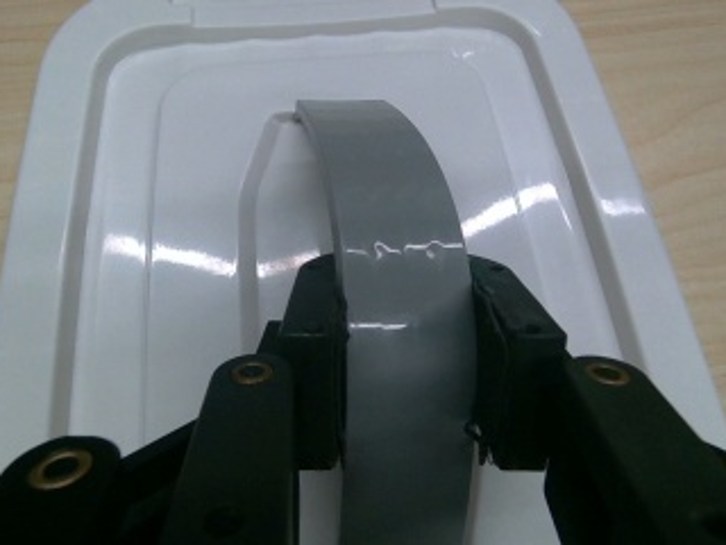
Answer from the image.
1. Nearer to camera: the spot at (x=443, y=412), or the spot at (x=110, y=407)? Answer in JSON.
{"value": "spot at (x=443, y=412)"}
2. Need depth of the arched grey handle at (x=389, y=214) from the camera. Report lengths in cm. Answer in JSON.
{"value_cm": 8.7}
3. Camera distance of the spot at (x=110, y=400), in cm? Answer in JSON.
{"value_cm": 12.2}
4. How far back from the lens is the spot at (x=321, y=237), in cm? Answer in JSON.
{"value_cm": 13.5}
